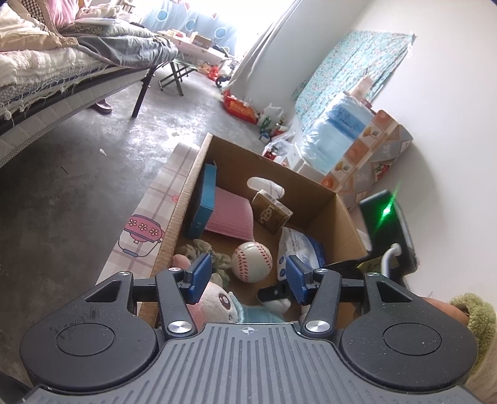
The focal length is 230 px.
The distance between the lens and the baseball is 29.2 centimetres.
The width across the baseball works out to 5.4 centimetres.
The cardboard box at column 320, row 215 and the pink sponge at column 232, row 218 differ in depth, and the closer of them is the pink sponge.
